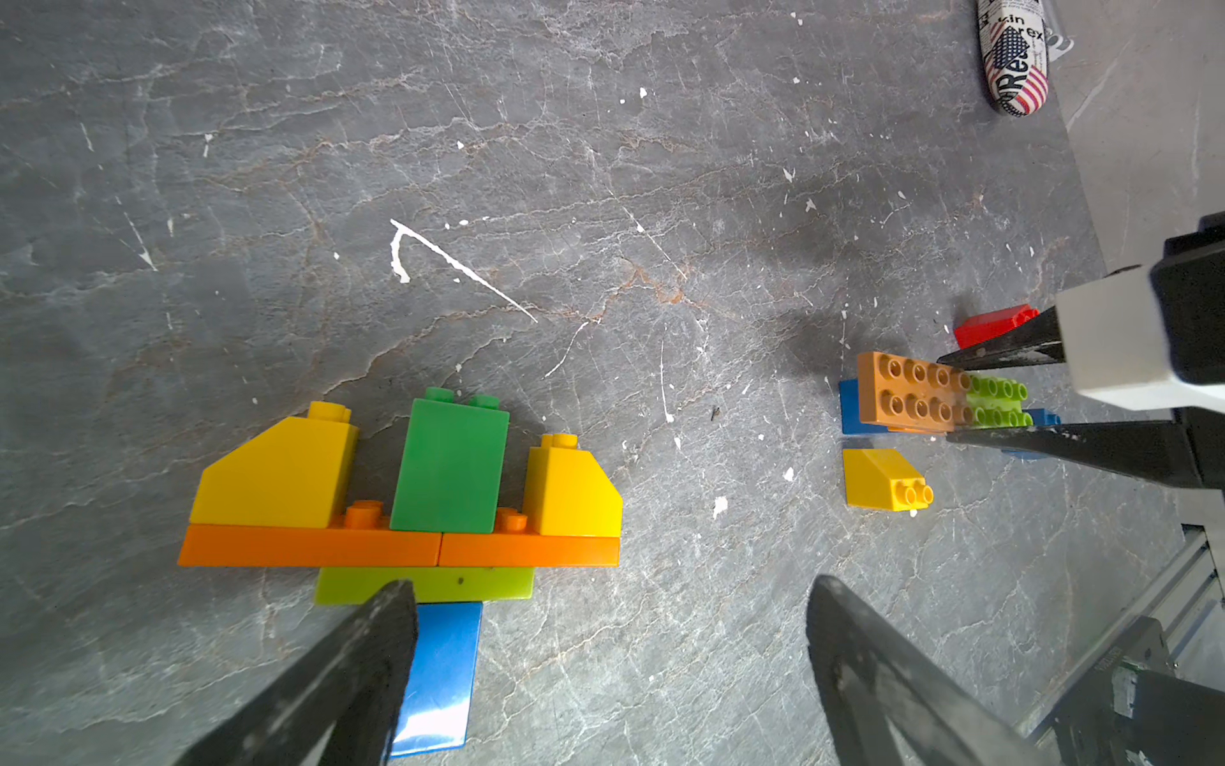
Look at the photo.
- Before the grasp: does the green brick located at (448, 482) fit within a 6 cm grip aperture?
= Yep.
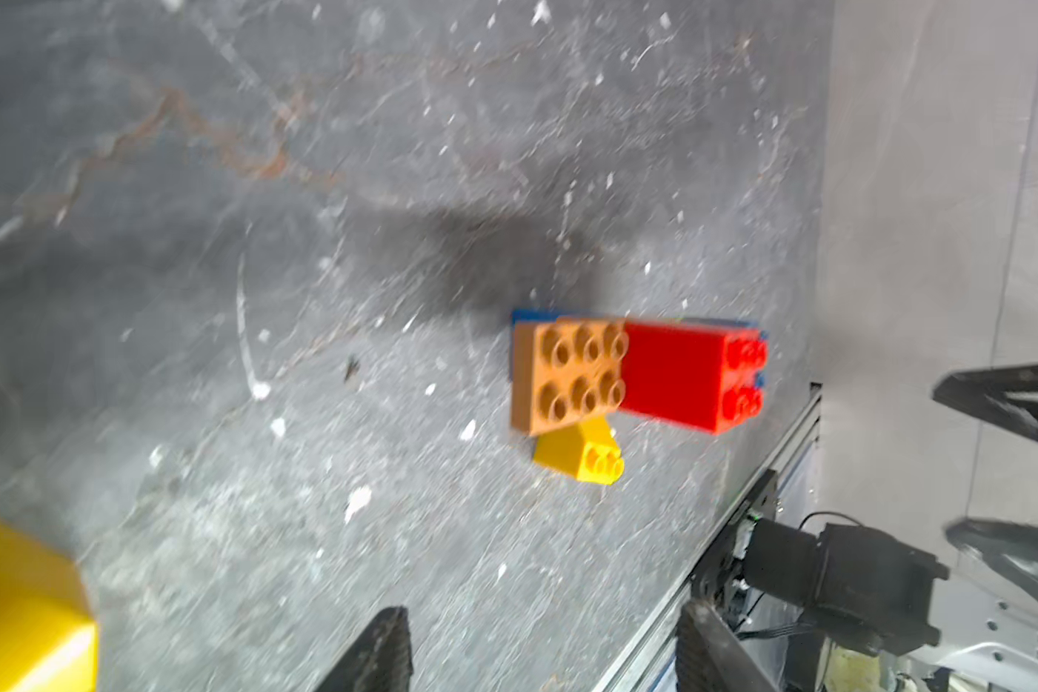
- Before the grasp: does the red block fit within a 6 cm grip aperture?
= Yep.
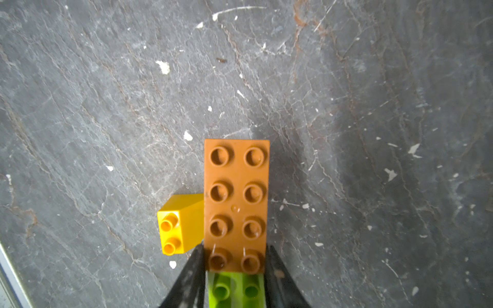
- Before the grasp: does the orange brick located at (235, 159) fit within a 1 cm grip aperture?
= Nope.
